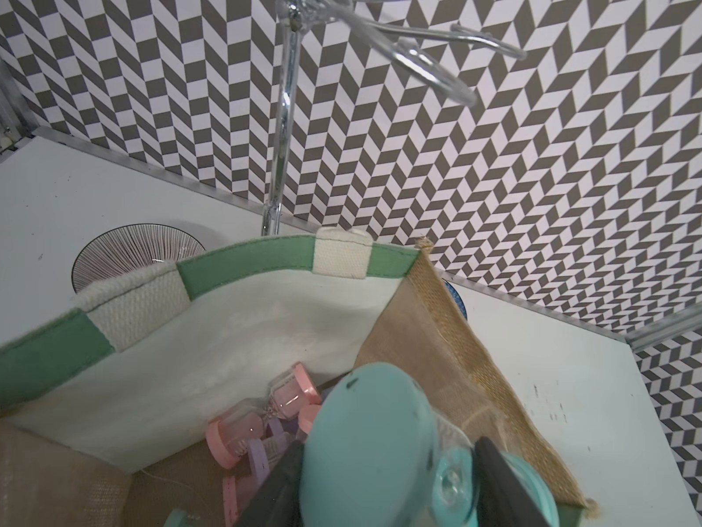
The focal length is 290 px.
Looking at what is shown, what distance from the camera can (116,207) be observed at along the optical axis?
43.0 cm

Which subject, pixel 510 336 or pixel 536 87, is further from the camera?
pixel 510 336

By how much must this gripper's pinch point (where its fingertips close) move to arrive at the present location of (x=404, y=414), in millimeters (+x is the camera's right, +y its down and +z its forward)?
(9, -17, -15)

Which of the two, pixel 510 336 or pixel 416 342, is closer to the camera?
pixel 416 342

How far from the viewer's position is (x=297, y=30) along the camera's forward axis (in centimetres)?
17.3

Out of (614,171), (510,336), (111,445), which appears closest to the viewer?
(111,445)

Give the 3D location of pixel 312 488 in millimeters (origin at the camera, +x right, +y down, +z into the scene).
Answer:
(-10, 58, 80)

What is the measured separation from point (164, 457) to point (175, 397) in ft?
0.343

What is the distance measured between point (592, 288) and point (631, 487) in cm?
31.9

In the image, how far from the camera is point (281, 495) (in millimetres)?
70

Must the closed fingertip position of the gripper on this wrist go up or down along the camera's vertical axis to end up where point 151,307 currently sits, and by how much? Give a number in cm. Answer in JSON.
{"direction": "up", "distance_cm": 3.3}

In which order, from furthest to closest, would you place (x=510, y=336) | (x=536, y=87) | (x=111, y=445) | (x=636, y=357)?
(x=636, y=357) → (x=510, y=336) → (x=536, y=87) → (x=111, y=445)

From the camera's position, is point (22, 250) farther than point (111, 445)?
Yes

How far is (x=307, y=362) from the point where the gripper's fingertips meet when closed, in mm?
224

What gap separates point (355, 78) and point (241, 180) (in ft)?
0.780

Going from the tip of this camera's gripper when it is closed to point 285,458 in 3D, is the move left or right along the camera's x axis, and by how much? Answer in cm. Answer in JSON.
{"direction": "left", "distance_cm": 2.4}

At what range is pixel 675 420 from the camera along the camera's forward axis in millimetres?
545

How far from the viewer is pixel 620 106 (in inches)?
13.22

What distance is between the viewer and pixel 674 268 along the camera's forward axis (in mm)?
491

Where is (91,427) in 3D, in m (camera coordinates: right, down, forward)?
(-0.154, 0.091, 0.180)

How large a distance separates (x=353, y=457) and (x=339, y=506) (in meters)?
0.011

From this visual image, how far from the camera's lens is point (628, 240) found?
463 millimetres

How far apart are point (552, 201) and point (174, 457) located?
22.31 inches

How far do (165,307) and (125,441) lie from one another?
13.5 centimetres

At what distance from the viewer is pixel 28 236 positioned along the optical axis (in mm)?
376

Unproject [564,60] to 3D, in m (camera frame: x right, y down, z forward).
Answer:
(0.232, -0.206, 0.316)

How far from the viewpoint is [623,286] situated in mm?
538
